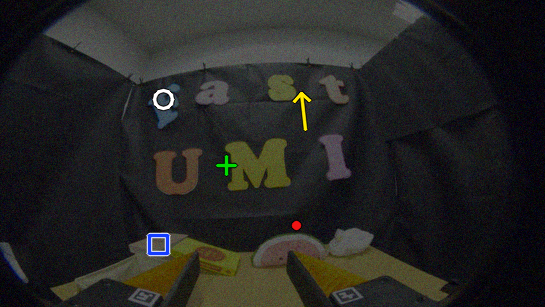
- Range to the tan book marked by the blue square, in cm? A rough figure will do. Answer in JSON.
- {"result_cm": 55}
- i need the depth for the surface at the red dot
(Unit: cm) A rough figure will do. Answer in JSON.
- {"result_cm": 92}
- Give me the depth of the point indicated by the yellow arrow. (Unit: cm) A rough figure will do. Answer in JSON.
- {"result_cm": 115}
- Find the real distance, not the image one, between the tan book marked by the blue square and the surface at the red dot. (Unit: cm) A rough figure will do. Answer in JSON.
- {"result_cm": 73}
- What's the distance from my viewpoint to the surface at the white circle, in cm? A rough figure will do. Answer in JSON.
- {"result_cm": 108}
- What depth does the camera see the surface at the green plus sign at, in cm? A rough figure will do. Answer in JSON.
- {"result_cm": 100}
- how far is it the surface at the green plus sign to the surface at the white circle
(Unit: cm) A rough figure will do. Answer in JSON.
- {"result_cm": 76}
